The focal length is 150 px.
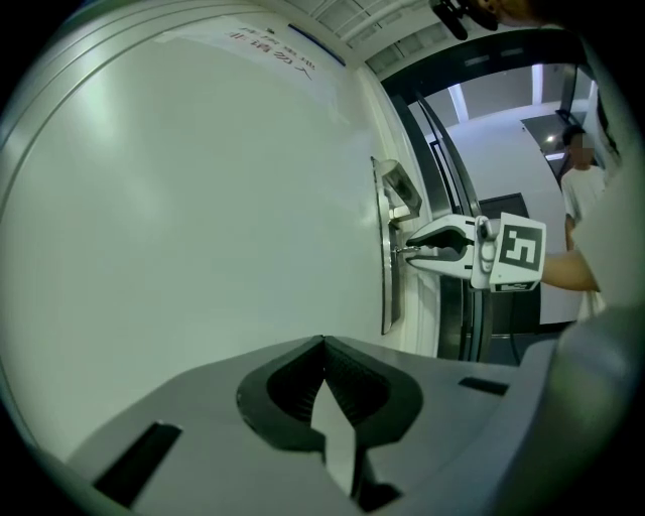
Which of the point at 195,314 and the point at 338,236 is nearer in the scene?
the point at 195,314

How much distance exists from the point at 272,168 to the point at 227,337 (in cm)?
14.6

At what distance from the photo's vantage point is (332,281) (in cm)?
16.0

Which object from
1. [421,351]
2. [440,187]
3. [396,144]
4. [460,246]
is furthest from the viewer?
[440,187]

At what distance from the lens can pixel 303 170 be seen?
0.501 feet

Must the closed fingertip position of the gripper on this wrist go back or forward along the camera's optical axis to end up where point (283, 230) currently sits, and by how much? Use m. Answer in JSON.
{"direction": "forward", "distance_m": 0.019}

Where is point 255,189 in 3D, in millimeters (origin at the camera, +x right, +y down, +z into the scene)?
(-58, -58, 115)

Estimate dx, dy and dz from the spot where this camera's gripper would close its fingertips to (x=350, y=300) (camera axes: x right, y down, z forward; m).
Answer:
(0.023, -0.003, 0.066)

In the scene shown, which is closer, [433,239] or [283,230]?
[283,230]

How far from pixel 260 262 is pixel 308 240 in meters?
0.05

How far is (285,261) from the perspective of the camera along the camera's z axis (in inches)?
5.01

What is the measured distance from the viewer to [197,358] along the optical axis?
71 millimetres

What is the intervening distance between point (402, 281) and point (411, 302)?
0.05 meters

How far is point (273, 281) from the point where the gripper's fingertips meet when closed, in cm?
6.0

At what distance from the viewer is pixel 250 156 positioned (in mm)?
113

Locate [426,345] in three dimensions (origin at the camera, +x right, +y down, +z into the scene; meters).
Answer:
(0.225, 0.191, 0.271)

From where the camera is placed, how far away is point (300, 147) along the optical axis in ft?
0.50

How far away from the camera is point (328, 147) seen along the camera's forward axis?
187mm

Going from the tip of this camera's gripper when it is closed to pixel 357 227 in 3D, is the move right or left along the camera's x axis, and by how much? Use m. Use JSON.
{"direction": "right", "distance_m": 0.037}

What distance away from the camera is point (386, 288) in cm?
23.2

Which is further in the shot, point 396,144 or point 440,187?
point 440,187

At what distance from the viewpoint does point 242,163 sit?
0.11 meters

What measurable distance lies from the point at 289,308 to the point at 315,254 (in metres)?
0.06

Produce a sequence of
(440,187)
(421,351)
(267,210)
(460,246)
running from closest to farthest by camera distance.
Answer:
(267,210) → (460,246) → (421,351) → (440,187)

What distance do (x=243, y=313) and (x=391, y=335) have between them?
9.63 inches

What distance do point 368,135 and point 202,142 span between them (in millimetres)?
359

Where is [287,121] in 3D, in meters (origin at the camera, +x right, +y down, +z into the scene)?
(-0.044, -0.166, 0.144)
